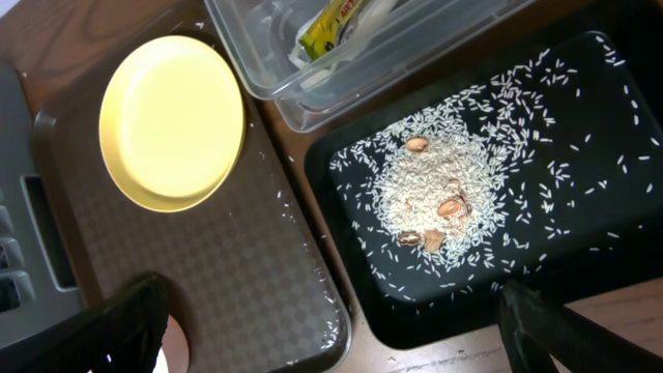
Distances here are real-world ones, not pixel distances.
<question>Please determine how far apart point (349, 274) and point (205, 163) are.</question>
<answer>191 millimetres.</answer>
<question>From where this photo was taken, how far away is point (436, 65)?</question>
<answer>292 millimetres.</answer>
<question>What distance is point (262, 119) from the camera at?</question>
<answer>342 millimetres.</answer>
